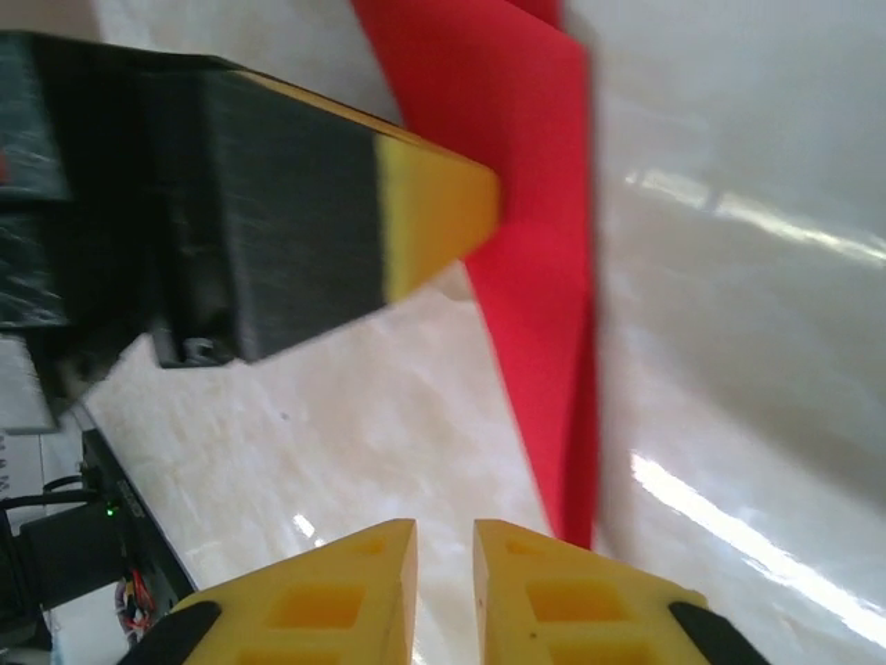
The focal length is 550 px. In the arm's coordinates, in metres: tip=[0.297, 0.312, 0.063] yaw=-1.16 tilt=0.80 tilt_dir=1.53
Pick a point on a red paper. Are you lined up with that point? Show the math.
Red paper: at (487, 79)
Spot straight below the gripper: (593, 464)
Gap right in the picture ≈ -0.030 m
Gap up in the picture ≈ 0.094 m
Picture right, in the arm's axes = (cos(yaw), sin(yaw)) = (cos(-1.16), sin(-1.16)) = (0.399, -0.917)
Picture up, in the arm's axes = (-sin(yaw), cos(yaw)) = (0.917, 0.399)
Move = gap right · picture right + gap up · picture up = -0.030 · (0.399, -0.917) + 0.094 · (0.917, 0.399) = (0.074, 0.065) m
Target = tip + move = (0.297, 0.312) + (0.074, 0.065) = (0.371, 0.377) m
Distance to move = √(0.074² + 0.065²) = 0.098 m
Lined up (within 0.02 m)? 0.098 ≥ 0.02, so no
